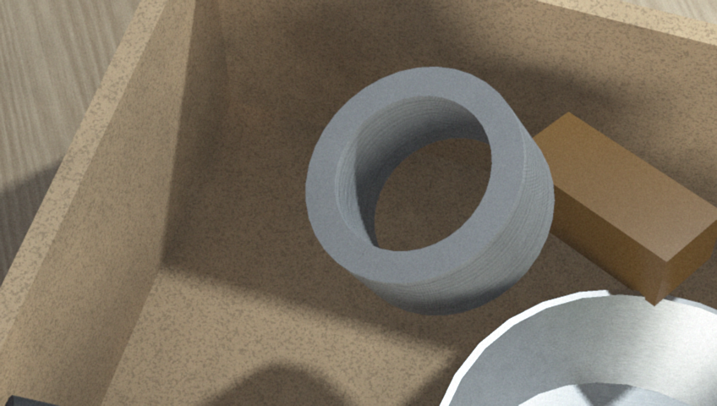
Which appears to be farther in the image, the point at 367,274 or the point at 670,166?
the point at 670,166

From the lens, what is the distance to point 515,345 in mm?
620

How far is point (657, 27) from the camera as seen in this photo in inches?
26.32

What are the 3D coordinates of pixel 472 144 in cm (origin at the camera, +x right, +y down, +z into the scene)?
(6.6, -3.4, 80.4)

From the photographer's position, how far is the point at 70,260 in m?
0.640

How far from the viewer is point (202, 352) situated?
2.512 feet

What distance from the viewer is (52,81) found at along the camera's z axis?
0.858 metres

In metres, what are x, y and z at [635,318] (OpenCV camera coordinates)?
(0.129, 0.054, 0.649)

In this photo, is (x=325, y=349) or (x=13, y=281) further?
(x=325, y=349)

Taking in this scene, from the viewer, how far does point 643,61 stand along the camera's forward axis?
2.266 ft

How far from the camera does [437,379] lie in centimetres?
75.8

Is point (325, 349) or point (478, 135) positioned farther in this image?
point (325, 349)

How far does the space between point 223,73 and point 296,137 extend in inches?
2.35

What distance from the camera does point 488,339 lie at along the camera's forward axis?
1.984 feet

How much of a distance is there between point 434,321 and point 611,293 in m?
0.156

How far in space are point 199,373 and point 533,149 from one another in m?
0.242

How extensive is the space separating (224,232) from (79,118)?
0.122 m
